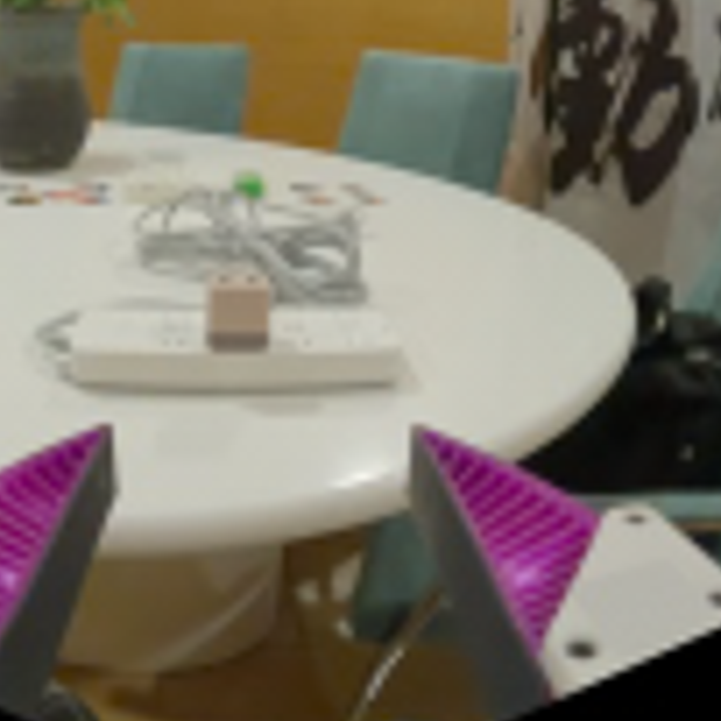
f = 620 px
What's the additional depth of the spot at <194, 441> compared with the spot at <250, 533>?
The spot at <194, 441> is farther by 4.8 cm.
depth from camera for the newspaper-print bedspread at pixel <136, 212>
I can't see the newspaper-print bedspread here.
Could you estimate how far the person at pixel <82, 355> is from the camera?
I can't spot any person.
